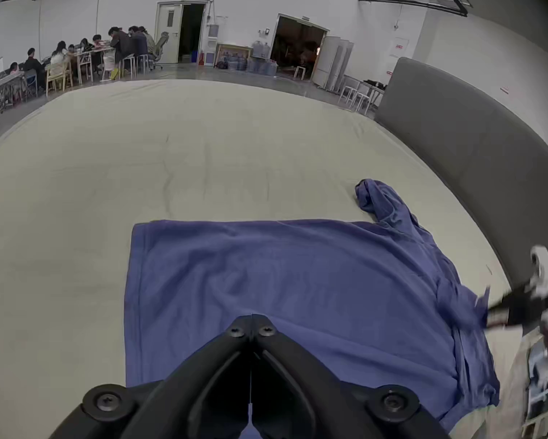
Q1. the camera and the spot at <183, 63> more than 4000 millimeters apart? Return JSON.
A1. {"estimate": true}

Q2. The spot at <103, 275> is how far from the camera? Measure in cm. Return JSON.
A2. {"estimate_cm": 16.6}

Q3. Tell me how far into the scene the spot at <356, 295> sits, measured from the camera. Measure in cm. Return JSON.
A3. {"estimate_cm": 23.0}

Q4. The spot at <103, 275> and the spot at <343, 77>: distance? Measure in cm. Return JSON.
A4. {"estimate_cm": 714.1}

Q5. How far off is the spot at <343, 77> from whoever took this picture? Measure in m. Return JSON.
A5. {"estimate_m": 5.221}

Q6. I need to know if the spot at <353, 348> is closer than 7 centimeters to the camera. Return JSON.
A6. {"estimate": false}

